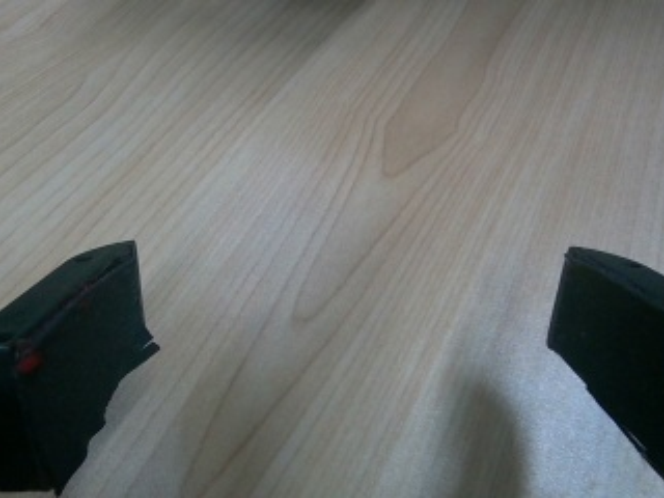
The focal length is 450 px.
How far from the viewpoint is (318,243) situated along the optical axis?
0.134 metres

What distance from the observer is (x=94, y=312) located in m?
0.071

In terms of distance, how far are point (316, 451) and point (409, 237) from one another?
0.065 m

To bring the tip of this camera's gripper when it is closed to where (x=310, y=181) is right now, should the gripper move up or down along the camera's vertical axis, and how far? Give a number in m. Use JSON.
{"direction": "up", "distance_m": 0.030}

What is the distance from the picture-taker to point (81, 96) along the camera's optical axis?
17.2 centimetres

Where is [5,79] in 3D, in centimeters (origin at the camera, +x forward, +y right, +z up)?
(17.8, -13.6, 7.0)

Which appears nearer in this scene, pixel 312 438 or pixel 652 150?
pixel 312 438

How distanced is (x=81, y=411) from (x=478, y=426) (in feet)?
0.276

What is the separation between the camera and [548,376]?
0.113 metres

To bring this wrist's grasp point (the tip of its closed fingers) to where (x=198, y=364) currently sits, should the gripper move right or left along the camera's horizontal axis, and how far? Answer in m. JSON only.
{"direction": "left", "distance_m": 0.037}

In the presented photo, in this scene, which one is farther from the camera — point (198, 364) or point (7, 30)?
point (7, 30)

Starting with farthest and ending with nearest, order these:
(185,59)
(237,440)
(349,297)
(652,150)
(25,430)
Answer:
(185,59) > (652,150) > (349,297) > (237,440) > (25,430)

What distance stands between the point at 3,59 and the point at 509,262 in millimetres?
218

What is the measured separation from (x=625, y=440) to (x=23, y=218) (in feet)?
0.581

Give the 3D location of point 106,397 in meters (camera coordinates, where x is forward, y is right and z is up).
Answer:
(0.076, -0.039, -0.026)

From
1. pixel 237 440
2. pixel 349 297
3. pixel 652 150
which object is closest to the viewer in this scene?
pixel 237 440

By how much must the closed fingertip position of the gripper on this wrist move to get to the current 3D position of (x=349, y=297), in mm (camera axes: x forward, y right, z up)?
(10, 2, -6)

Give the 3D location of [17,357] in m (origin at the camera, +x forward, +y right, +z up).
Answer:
(0.055, -0.040, -0.014)

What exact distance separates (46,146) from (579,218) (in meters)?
0.181

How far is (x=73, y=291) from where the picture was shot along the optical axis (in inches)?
2.68

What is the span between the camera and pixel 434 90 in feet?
0.565

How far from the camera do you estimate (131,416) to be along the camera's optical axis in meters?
0.106

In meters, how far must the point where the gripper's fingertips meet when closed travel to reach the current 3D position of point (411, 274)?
0.024

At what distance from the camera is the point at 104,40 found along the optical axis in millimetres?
192

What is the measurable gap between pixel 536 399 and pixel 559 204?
0.207 ft

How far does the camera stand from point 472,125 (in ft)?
0.530
